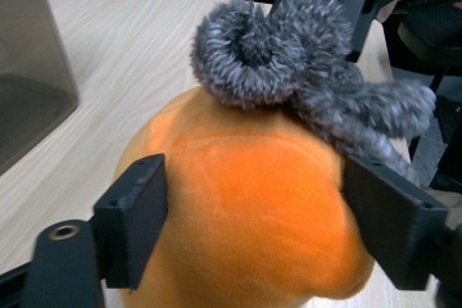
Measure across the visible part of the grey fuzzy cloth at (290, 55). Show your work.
Physical span ≈ 8.7 cm
Endpoints: (203, 19), (431, 115)
Span in pixels = √((431 − 203)² + (115 − 19)²) = 247 px
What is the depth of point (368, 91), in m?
0.100
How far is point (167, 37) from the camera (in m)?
0.371
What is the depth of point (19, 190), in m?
0.215
